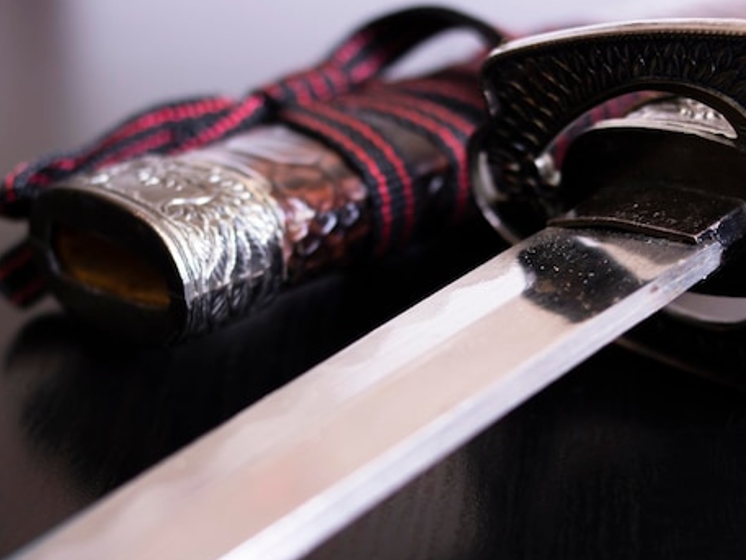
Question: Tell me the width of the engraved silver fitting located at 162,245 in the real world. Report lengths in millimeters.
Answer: Probably around 41 millimeters.

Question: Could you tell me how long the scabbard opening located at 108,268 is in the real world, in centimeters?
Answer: My estimate is 3.1 centimeters.

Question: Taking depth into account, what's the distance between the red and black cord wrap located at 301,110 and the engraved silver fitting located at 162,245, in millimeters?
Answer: Around 88 millimeters.

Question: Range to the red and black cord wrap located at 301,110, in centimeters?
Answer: Estimated at 50.4 centimeters.

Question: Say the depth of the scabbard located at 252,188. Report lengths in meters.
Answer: 0.458 meters.

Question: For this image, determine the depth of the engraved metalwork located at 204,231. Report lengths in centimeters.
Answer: 43.7 centimeters from the camera.

